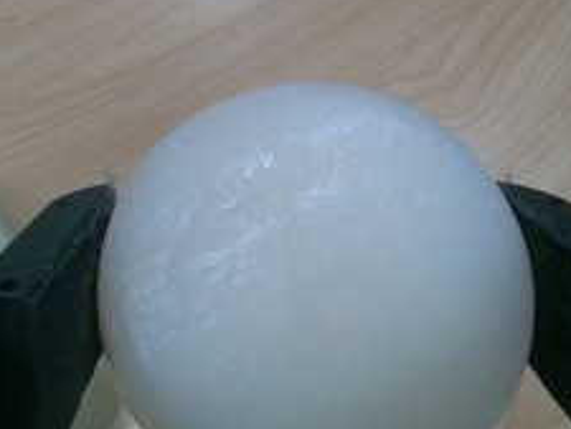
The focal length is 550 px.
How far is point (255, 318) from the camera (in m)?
0.069
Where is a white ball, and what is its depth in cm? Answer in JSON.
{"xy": [318, 293], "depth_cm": 6.9}
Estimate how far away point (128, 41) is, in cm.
26.9
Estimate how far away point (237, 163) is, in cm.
7.8
